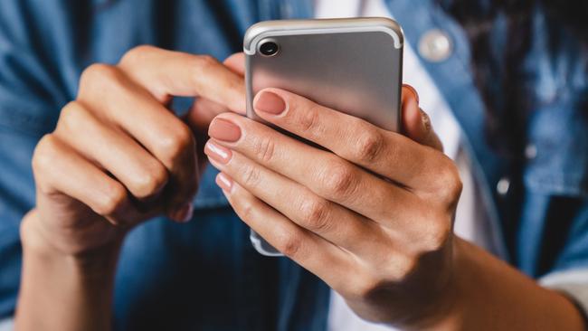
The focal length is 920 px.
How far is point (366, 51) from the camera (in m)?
0.396
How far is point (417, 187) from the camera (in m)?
0.404
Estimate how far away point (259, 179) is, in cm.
40.0
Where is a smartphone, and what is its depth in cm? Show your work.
Location: (328, 70)
Endpoints: (245, 82), (401, 59)
Apparent size = √((401 - 245)² + (82 - 59)²) = 158 px
True size ≈ 6.8 cm
Distance = focal length · true size / apparent size = 920 · 6.8 / 158 = 39.6 cm
